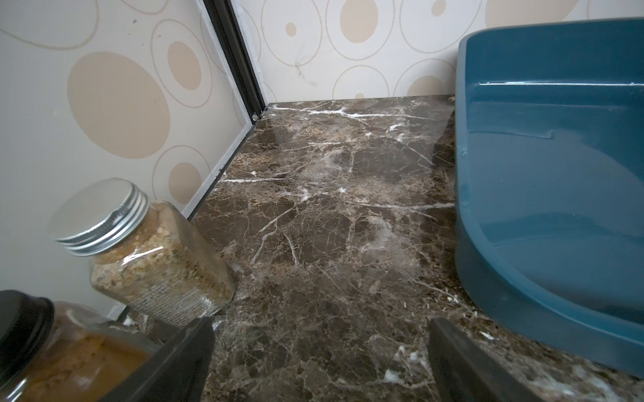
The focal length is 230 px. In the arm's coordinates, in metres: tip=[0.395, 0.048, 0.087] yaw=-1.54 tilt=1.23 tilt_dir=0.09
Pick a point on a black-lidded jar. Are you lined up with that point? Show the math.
Black-lidded jar: at (52, 351)
Where the gripper would land, going straight down: (337, 365)
Error right in the image ≈ -0.124 m
Error up in the image ≈ -0.005 m, ignoring height (the point only appears above the landing spot because of the viewpoint)
Image right, in the arm's axes = (cos(yaw), sin(yaw)) = (cos(-1.54), sin(-1.54)) = (0.031, -1.000)
Image up, in the arm's axes = (-sin(yaw), cos(yaw)) = (1.000, 0.031)
Move = error right × image right + error up × image up = -0.124 × (0.031, -1.000) + (-0.005) × (1.000, 0.031) = (-0.009, 0.124) m
Target = tip + move = (0.395, 0.048) + (-0.009, 0.124) = (0.386, 0.172) m
Distance to move = √((-0.009)² + 0.124²) = 0.124 m
Lined up (within 0.02 m)? 0.124 ≥ 0.02, so no
